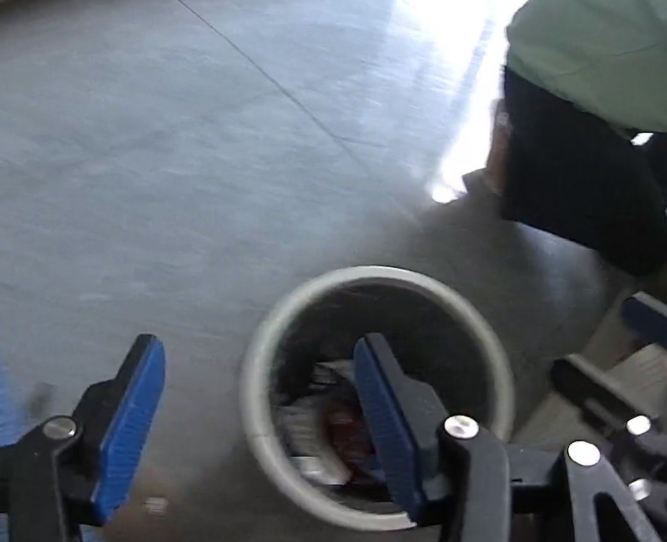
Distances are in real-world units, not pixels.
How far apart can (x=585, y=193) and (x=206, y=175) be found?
702mm

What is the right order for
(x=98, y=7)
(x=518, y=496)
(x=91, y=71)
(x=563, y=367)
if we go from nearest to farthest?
(x=518, y=496) → (x=563, y=367) → (x=91, y=71) → (x=98, y=7)

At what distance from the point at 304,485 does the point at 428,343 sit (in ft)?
0.70

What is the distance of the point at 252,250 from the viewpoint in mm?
723

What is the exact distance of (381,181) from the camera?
34.28 inches

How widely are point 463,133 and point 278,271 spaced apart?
2.063 ft

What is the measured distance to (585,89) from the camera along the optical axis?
1.960 feet

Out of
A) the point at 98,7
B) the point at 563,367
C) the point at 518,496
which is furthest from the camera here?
the point at 98,7

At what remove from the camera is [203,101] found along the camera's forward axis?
0.91m

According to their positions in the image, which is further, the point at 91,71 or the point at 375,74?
the point at 375,74

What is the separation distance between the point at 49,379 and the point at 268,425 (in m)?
0.41

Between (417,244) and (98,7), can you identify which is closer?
(417,244)

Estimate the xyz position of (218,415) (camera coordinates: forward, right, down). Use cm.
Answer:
(56.8, -15.1, 20.2)

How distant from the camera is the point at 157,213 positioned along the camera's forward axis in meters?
0.72

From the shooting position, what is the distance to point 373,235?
0.79 m

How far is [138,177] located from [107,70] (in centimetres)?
41.5

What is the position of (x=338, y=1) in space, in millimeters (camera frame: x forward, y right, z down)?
(1338, 51, -940)

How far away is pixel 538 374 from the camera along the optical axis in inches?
27.80

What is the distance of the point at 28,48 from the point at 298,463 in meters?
1.30

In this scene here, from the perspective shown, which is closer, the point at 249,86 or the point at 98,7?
the point at 249,86

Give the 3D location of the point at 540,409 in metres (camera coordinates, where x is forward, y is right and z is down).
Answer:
(0.645, 0.349, 0.232)

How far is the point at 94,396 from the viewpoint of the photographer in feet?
0.27

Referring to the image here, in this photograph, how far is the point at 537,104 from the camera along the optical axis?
67.8 cm
